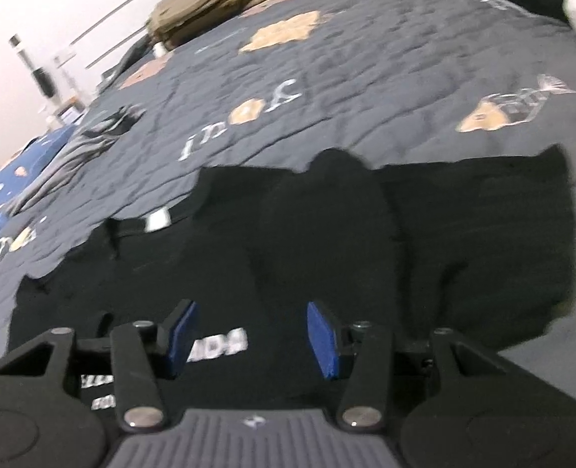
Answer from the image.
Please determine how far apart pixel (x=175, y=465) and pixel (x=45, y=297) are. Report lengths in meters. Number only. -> 0.454
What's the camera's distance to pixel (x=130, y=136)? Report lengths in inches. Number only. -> 28.0
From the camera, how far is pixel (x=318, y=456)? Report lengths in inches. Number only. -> 2.0
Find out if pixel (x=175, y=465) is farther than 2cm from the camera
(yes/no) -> yes
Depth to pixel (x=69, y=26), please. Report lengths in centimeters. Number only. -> 146.9
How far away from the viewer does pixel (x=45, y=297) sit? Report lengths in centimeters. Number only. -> 39.5
